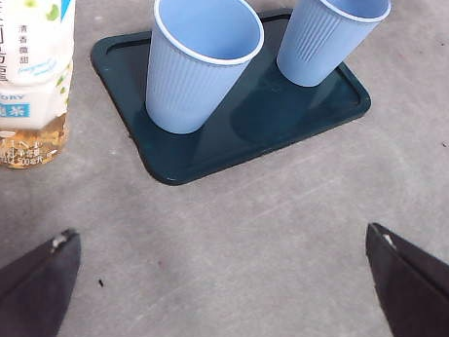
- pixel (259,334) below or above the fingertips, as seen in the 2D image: below
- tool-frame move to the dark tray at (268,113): 42 millimeters to the right, 64 millimeters down and 311 millimeters forward
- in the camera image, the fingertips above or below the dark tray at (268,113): below
